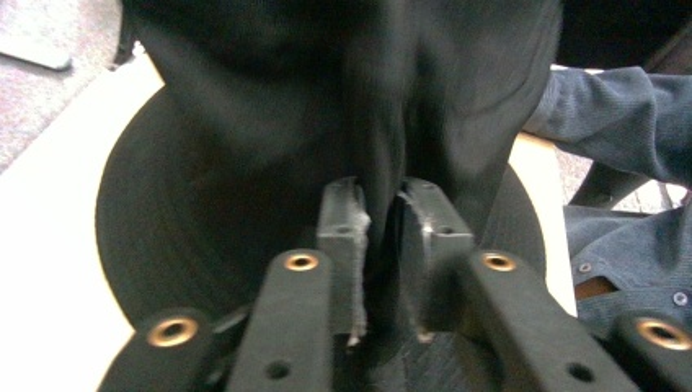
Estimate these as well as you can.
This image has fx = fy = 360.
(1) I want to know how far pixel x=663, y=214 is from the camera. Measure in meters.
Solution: Depth: 0.430 meters.
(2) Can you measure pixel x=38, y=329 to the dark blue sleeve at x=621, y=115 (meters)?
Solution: 0.657 meters
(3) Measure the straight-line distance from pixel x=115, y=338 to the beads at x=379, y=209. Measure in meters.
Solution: I can't spot any beads.
